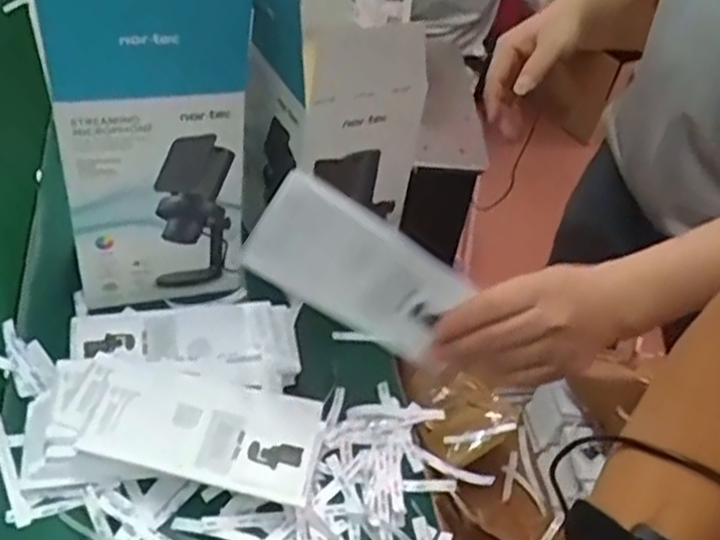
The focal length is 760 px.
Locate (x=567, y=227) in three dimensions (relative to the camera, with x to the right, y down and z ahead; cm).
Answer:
(29.2, -6.0, 107.1)

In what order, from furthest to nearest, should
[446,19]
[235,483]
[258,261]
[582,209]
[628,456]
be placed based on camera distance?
[446,19], [582,209], [235,483], [258,261], [628,456]

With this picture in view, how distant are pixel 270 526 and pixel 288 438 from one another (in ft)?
0.23

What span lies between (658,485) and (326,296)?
0.26 metres

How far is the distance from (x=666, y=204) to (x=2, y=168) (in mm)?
749

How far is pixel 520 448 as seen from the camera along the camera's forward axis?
3.590 feet

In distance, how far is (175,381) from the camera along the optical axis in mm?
632

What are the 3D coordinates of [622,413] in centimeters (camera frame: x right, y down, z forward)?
(35.5, 19.4, 103.2)

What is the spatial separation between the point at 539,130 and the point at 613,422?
160.5cm

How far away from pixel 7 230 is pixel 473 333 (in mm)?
606

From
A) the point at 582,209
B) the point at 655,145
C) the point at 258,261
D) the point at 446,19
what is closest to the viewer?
the point at 258,261

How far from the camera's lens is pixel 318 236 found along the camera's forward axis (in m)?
0.52

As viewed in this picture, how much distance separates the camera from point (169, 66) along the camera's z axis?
0.57 metres

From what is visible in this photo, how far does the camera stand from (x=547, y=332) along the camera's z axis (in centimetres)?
54.3

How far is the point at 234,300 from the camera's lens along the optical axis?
75.6 cm

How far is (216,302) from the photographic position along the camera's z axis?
72.7 cm

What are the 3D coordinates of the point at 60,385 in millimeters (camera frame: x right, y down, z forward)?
(-246, 95, 626)

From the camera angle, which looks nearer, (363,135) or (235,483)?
(235,483)

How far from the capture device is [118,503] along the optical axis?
58.1cm

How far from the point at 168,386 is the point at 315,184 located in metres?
0.23

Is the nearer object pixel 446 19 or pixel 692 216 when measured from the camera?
pixel 692 216

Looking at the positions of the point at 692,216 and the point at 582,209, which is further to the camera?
the point at 582,209

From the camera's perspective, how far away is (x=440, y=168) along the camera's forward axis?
96.5cm
